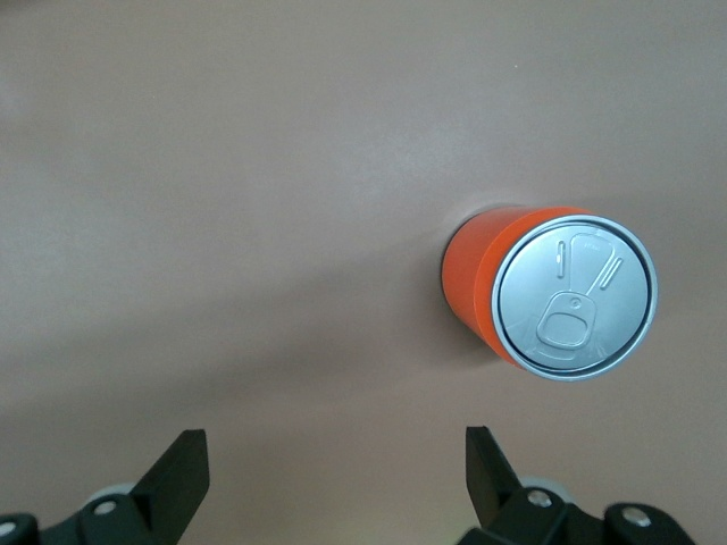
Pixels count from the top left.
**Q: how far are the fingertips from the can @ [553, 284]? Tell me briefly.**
The separation between the fingertips and the can @ [553, 284] measures 32.9 centimetres.

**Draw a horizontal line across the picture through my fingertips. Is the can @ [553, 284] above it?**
Yes.

